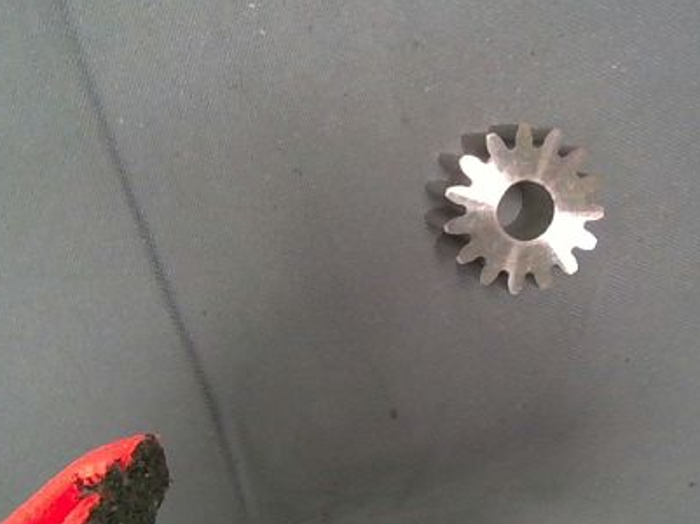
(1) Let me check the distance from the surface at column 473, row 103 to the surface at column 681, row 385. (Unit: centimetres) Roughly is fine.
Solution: 11 centimetres
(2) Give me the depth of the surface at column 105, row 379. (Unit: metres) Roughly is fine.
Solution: 0.18 metres
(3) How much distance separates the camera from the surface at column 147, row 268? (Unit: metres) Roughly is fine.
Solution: 0.18 metres
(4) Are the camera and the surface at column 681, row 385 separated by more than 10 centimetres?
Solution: Yes
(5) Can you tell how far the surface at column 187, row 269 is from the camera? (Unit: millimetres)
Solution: 177 millimetres
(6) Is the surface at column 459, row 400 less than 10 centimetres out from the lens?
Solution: No
